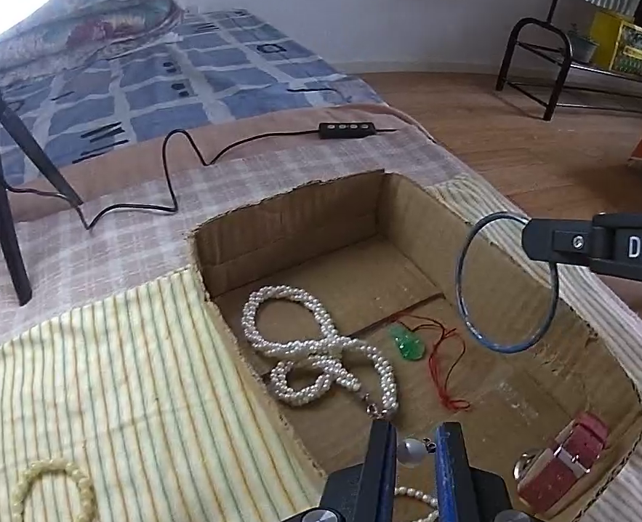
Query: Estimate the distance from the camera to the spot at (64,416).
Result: 9.7 inches
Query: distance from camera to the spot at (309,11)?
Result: 60.1 inches
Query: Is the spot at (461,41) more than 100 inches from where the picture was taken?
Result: No
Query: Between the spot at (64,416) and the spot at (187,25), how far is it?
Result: 49.3 inches
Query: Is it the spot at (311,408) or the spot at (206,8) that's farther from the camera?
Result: The spot at (206,8)
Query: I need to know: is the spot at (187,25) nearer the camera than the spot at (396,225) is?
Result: No
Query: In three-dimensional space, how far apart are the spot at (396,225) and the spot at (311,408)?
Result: 6.6 inches
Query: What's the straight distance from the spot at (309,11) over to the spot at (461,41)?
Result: 29.5 inches
